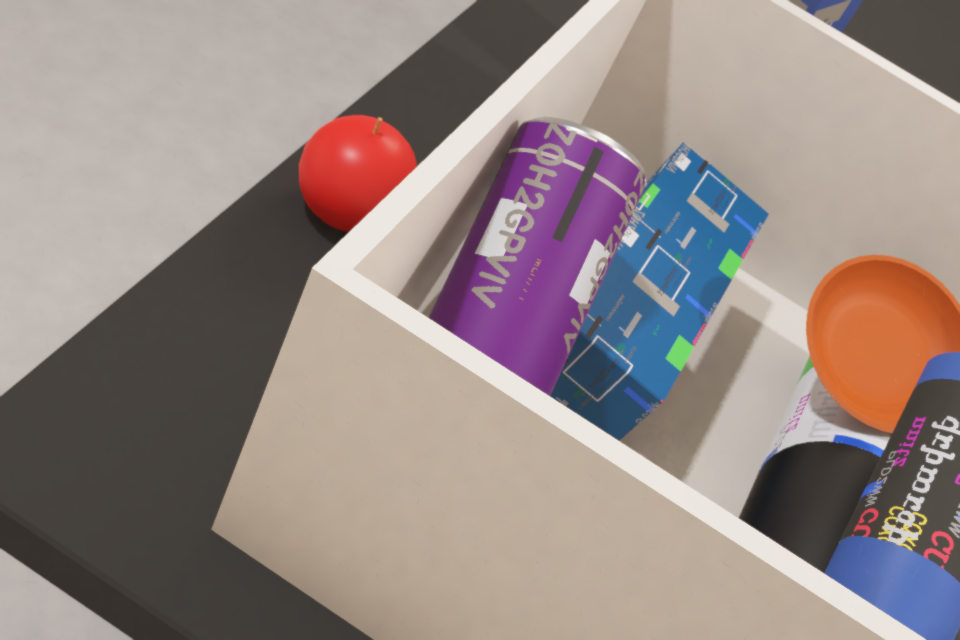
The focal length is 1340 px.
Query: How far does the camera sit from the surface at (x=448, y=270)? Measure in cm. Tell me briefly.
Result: 70.9cm or so.
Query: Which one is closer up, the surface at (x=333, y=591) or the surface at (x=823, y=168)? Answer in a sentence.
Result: The surface at (x=333, y=591) is closer to the camera.
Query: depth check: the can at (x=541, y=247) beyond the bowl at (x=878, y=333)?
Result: No
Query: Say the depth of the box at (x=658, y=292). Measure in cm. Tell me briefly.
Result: Looks like 69.6cm.
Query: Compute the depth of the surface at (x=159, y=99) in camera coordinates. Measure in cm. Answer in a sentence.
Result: The surface at (x=159, y=99) sits about 200.7cm away.
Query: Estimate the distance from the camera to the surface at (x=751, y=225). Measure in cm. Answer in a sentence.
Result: It's roughly 77.7cm from the lens.
